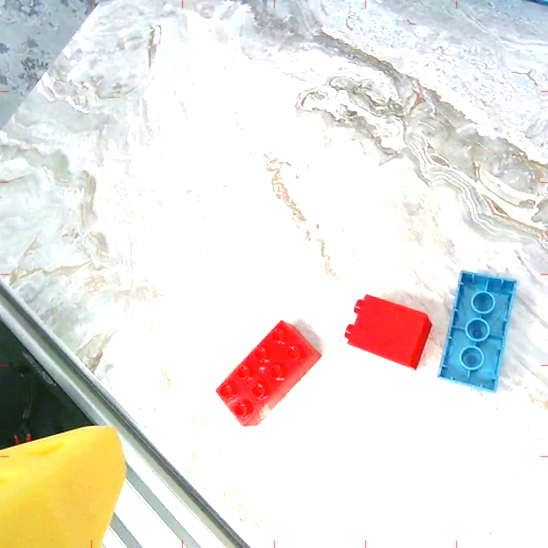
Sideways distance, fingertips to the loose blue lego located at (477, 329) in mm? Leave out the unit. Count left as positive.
-79
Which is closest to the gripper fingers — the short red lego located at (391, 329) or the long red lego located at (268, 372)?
short red lego
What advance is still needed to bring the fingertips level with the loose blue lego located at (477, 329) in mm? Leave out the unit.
144
